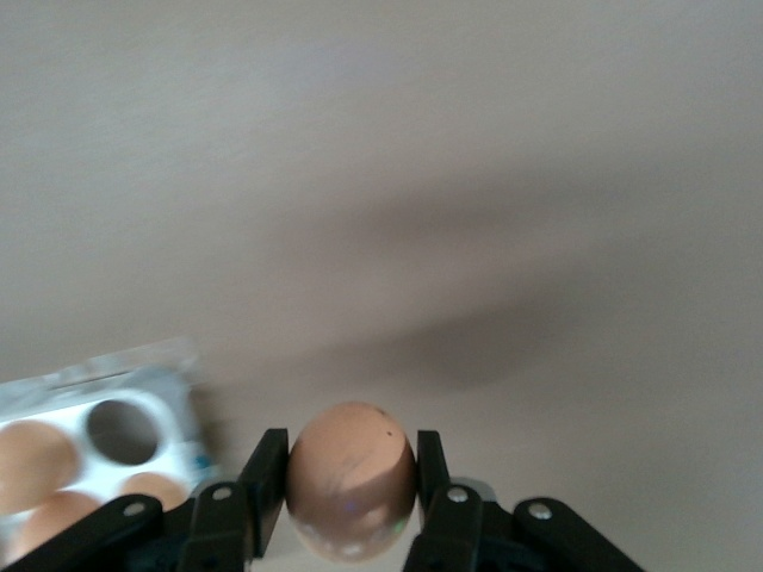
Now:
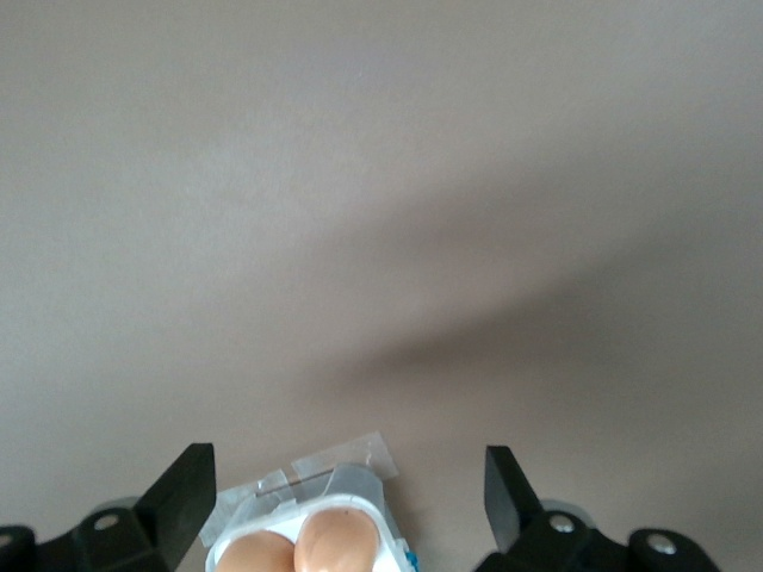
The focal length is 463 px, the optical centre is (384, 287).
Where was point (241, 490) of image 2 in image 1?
[30, 382]
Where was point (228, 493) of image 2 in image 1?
[14, 385]
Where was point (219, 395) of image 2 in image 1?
[11, 274]
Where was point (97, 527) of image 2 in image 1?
on the gripper
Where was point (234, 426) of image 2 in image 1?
[27, 310]
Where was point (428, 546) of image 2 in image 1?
[234, 458]
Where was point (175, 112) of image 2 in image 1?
out of view
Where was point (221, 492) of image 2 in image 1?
[6, 383]
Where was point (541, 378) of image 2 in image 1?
[362, 300]
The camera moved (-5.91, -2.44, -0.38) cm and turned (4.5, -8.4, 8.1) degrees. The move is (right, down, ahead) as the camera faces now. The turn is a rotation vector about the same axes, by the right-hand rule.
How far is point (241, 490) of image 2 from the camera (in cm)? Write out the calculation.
In image 1: (30, 382)
Lens distortion: small
Without the rotation = (30, 382) rotated by (-4.5, 8.4, -8.1) degrees = (138, 451)
Shift in x = 138 - 241 = -103 px
Pixels from centre = 138 - 384 = -246 px
Depth = (focal length · move right - pixels from centre · move ahead) / shift = (463 · (-5.91) - (-246) · (-0.38)) / (-103) = (-2736.33 - 93.48) / (-103) = -2829.81 / (-103) = 27.5 cm
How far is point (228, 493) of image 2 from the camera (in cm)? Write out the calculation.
In image 1: (14, 385)
Lens distortion: small
Without the rotation = (14, 385) rotated by (-4.5, 8.4, -8.1) degrees = (125, 456)
Shift in x = 125 - 228 = -103 px
Pixels from centre = 125 - 384 = -259 px
Depth = (focal length · move right - pixels from centre · move ahead) / shift = (463 · (-5.91) - (-259) · (-0.38)) / (-103) = (-2736.33 - 98.42) / (-103) = -2834.75 / (-103) = 27.5 cm
